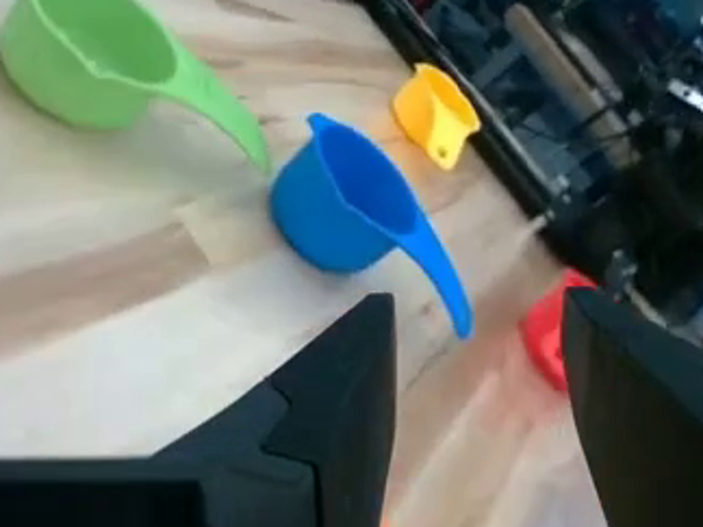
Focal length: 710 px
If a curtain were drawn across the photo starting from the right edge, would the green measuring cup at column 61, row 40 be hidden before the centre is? no
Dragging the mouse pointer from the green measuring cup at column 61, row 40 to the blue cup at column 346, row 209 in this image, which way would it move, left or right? right
